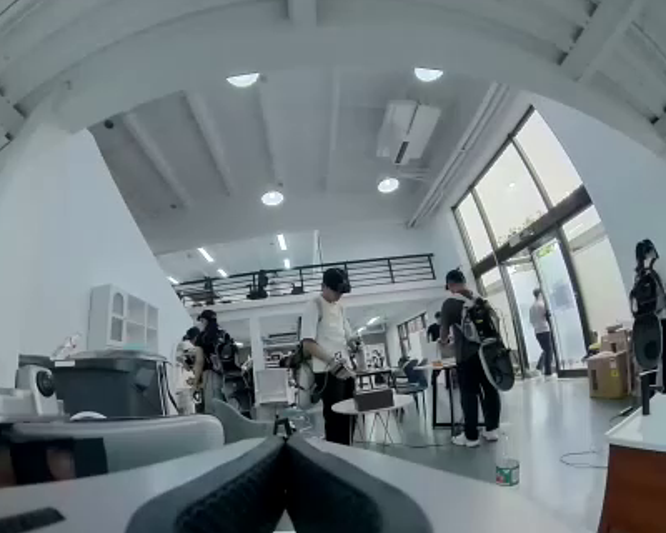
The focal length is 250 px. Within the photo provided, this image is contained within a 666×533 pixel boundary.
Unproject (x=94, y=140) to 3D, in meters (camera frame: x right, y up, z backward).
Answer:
(-2.493, 1.534, -1.940)

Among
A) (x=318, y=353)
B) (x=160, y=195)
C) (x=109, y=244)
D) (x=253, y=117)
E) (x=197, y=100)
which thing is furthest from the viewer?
(x=160, y=195)

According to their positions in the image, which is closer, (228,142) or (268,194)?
(228,142)

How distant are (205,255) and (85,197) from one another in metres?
4.102

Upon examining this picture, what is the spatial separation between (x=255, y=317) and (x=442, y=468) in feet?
16.097

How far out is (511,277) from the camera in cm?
440.4

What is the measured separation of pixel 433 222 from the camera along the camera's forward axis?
21.214ft

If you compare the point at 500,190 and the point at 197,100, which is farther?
the point at 500,190

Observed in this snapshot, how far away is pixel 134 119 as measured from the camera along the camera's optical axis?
328.7 cm

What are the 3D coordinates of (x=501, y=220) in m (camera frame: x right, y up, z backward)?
(3.212, 0.946, -4.544)

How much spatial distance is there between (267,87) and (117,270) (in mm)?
3601

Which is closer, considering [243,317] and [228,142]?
[228,142]

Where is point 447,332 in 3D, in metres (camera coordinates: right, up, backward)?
(1.039, -0.558, -2.169)

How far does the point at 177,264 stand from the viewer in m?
5.715

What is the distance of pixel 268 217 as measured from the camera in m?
5.846

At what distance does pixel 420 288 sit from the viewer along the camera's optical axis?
20.610ft

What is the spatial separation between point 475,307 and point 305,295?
432.2 cm

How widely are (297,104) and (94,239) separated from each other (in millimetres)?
3811

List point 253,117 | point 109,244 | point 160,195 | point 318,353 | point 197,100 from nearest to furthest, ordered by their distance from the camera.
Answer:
point 318,353
point 109,244
point 197,100
point 253,117
point 160,195

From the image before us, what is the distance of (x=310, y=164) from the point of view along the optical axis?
17.675 ft

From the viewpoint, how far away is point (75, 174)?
165.4 centimetres

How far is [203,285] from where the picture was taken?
5.833 m

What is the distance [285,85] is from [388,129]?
6.383 feet
